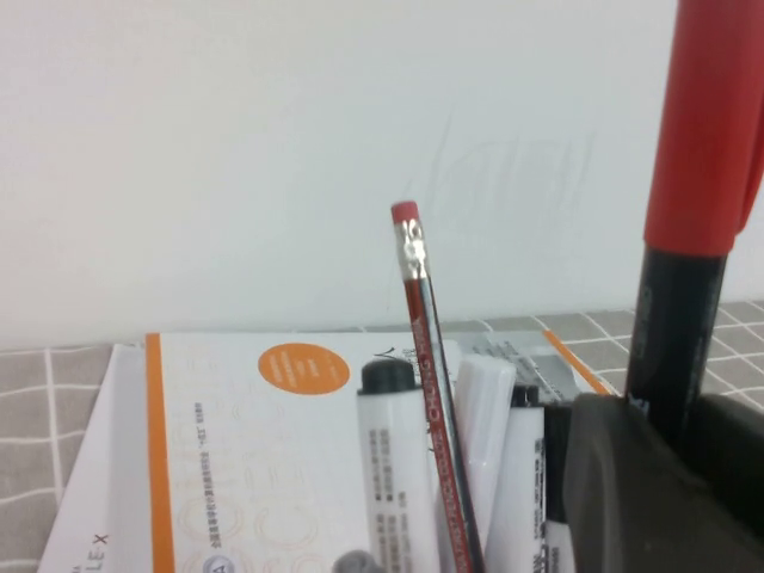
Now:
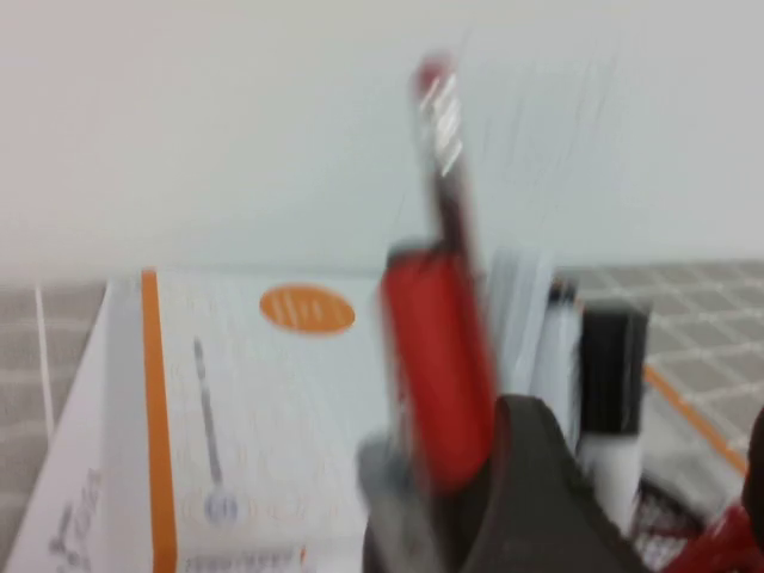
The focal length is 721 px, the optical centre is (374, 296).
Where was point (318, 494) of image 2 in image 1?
[310, 556]
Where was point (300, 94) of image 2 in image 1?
[296, 168]
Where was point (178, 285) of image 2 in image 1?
[180, 346]
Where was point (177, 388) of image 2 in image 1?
[178, 450]
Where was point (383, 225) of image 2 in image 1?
[377, 285]
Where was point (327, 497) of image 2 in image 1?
[320, 558]
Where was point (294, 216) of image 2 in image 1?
[291, 279]
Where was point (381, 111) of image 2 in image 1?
[373, 181]
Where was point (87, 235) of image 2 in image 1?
[95, 301]
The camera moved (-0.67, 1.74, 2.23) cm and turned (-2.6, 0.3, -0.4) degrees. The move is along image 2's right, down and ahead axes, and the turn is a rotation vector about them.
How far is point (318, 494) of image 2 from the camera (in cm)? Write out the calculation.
Match in image 1: (310, 556)
Lens distortion: small
Corrected for the turn = (310, 556) rotated by (2.6, -0.3, 0.4) degrees = (306, 519)
Disparity in y = 519 - 494 = 25 px
Pixels from centre = 519 - 296 = 223 px
Depth = (focal length * move down - pixels from centre * move ahead) / disparity = (721 * 1.74 - 223 * 2.23) / 25 = (1254.54 - 497.29) / 25 = 757.25 / 25 = 30.3 cm
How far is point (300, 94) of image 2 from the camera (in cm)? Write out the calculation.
Match in image 1: (296, 168)
Lens distortion: small
Corrected for the turn = (296, 168) rotated by (2.6, -0.3, 0.4) degrees = (292, 133)
Disparity in y = 133 - 94 = 39 px
Pixels from centre = 133 - 296 = -163 px
Depth = (focal length * move down - pixels from centre * move ahead) / disparity = (721 * 1.74 - (-163) * 2.23) / 39 = (1254.54 - (-363.49)) / 39 = 1618.03 / 39 = 41.5 cm
